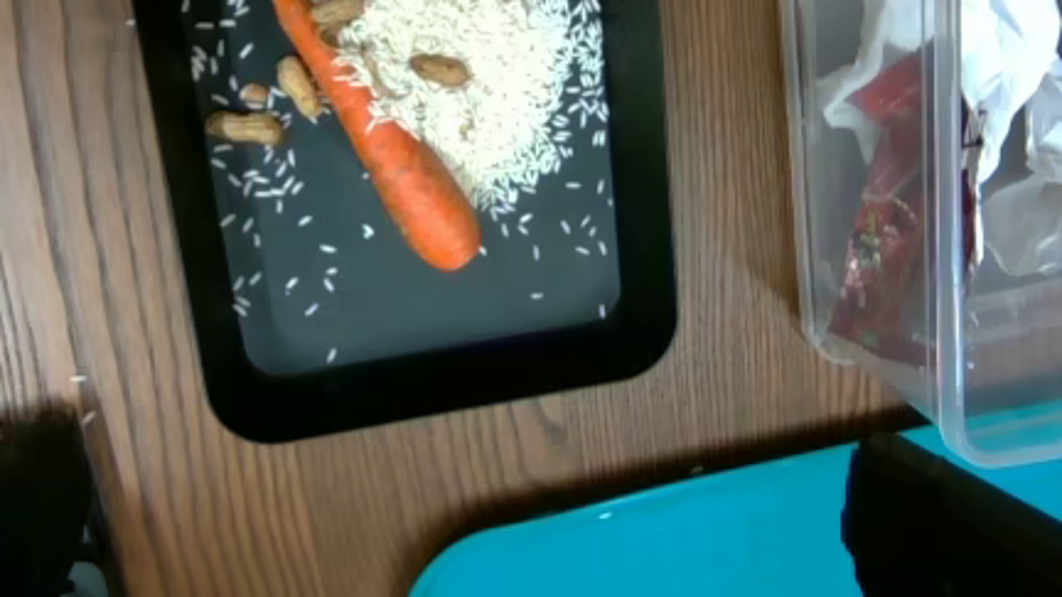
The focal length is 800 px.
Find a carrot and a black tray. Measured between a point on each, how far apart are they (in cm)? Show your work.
Carrot: pixel (426, 202), depth ≈ 31.1 cm
Black tray: pixel (485, 335), depth ≈ 35.1 cm
Difference across the image ≈ 6.4 cm
Depth difference = 35.1 - 31.1 = 4.0 cm
Total distance = √(difference across the image² + depth difference²) = √(6.4² + 4.0²) = 7.5 cm
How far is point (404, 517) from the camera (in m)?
0.36
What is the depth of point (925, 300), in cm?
28.8
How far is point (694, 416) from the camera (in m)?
0.38
